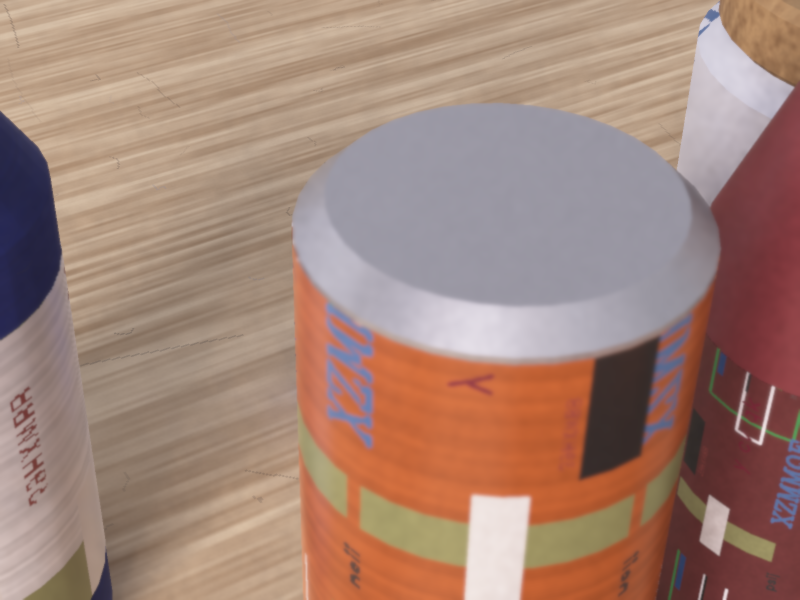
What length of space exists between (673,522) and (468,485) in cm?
9.7

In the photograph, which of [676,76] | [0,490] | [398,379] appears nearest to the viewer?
[398,379]

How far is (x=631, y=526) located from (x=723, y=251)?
0.057 metres

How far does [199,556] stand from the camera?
1.019 ft

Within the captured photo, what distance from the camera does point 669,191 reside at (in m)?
0.181

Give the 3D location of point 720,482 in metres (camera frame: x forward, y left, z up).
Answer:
(0.242, -0.053, -0.030)

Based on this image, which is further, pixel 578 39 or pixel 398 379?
pixel 578 39

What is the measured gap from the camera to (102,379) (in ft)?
1.166

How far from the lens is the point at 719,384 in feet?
0.768

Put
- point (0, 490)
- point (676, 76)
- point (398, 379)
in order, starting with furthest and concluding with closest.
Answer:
point (676, 76)
point (0, 490)
point (398, 379)

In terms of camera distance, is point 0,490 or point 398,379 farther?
point 0,490

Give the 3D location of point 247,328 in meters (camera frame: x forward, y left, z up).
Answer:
(0.372, 0.039, -0.007)

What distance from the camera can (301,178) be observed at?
42.8 cm

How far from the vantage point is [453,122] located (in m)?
0.193

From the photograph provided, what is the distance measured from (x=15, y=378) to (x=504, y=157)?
0.313ft

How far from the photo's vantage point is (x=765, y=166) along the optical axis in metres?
0.220

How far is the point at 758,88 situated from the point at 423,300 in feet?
0.457

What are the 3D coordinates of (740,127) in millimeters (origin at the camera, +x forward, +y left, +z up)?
(284, -66, 33)

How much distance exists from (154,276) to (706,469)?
0.189 metres

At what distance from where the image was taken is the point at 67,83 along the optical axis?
18.50 inches

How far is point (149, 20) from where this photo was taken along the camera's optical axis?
1.659 feet

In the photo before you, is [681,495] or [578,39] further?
[578,39]

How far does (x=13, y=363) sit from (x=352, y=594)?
0.241ft
